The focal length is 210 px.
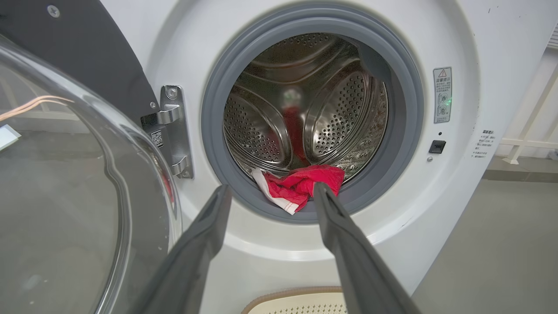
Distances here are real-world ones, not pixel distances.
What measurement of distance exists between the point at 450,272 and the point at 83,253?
88.0 centimetres

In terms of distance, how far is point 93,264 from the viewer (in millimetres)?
177

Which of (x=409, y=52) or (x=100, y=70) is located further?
(x=409, y=52)

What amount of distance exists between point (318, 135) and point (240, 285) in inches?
17.18

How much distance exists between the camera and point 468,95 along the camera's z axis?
11.34 inches

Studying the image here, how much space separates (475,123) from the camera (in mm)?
297

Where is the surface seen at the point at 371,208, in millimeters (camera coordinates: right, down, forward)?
(166, 100, 381)

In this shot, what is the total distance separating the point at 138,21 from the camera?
0.730 ft

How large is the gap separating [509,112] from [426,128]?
0.12 m

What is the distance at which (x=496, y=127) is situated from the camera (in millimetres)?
301

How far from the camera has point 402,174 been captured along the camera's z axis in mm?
353

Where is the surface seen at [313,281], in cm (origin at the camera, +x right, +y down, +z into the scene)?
(7.2, 26.2, 43.2)

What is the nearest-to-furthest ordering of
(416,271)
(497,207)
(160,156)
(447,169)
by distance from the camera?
1. (160,156)
2. (447,169)
3. (416,271)
4. (497,207)

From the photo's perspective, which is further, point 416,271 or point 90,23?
point 416,271

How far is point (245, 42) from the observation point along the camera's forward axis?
25.4 cm

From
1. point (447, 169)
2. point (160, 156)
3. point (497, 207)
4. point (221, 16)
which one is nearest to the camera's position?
point (160, 156)

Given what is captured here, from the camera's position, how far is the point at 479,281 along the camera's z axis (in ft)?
2.00

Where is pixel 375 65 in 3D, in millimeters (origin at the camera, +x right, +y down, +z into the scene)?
(146, -131, 318)

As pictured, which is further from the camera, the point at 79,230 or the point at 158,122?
the point at 158,122

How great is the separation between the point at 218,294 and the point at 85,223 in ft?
1.21

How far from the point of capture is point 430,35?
0.26 m

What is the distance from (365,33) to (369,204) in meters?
0.27

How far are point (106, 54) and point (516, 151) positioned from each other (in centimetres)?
186.0
